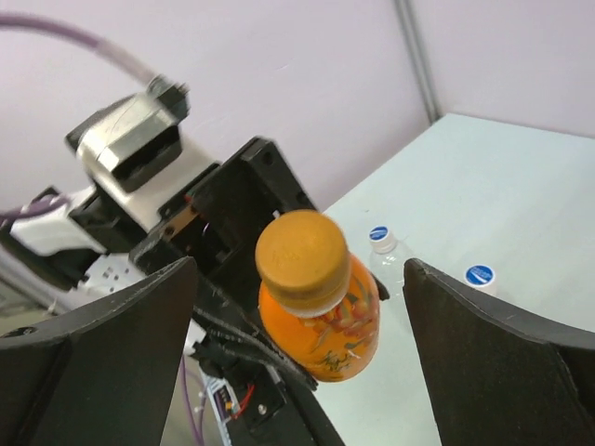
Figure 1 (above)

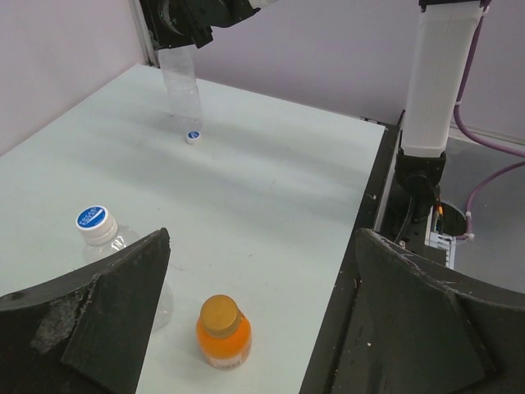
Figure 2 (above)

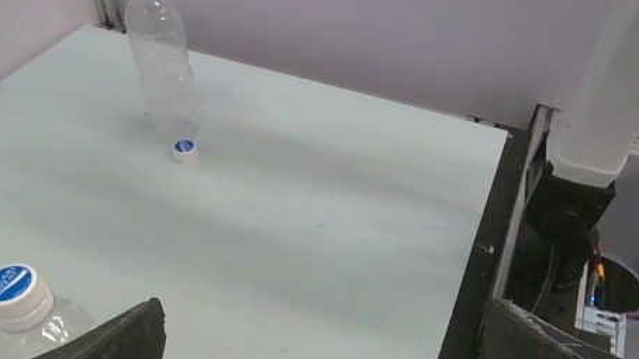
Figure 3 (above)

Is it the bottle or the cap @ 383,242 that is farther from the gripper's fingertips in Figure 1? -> cap
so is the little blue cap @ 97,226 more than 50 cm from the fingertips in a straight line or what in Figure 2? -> no
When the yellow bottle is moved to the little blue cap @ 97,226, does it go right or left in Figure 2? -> left
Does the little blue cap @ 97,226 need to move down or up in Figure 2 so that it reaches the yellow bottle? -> down
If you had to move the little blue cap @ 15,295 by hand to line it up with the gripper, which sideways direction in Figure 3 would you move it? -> right
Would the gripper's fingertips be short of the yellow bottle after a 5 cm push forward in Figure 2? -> no
